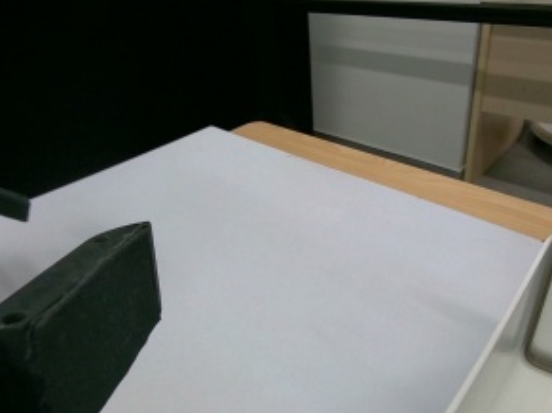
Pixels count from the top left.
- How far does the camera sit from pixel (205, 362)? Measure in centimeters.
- Relative to the camera, pixel (205, 362) sits at a depth of 31.8 cm.
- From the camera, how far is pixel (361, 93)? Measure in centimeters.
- The camera sees pixel (361, 93) at a depth of 172.0 cm.
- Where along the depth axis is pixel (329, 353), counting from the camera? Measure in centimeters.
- Pixel (329, 353) lies at roughly 30.6 cm from the camera.
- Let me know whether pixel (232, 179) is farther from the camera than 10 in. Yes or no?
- yes
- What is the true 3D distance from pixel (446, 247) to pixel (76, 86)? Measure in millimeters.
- The segment joining pixel (446, 247) and pixel (76, 86) has a length of 997 mm.
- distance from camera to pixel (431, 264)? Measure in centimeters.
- Seen from the camera, pixel (431, 264) lies at a depth of 36.9 cm.
